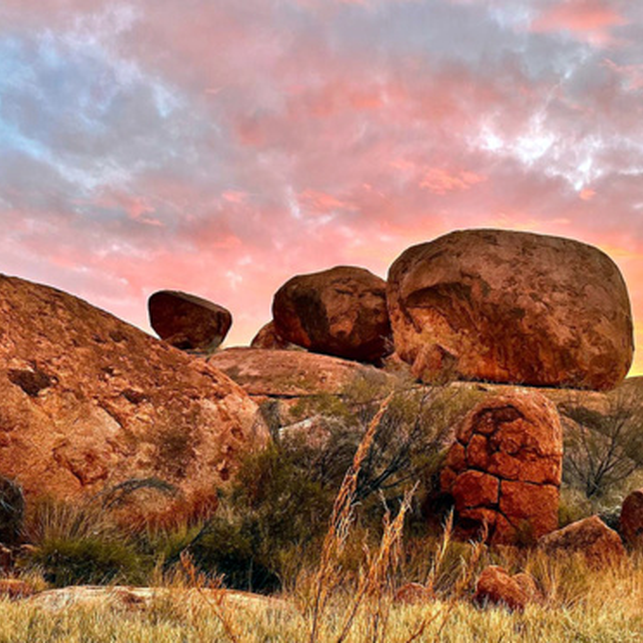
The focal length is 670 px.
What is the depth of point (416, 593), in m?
5.262
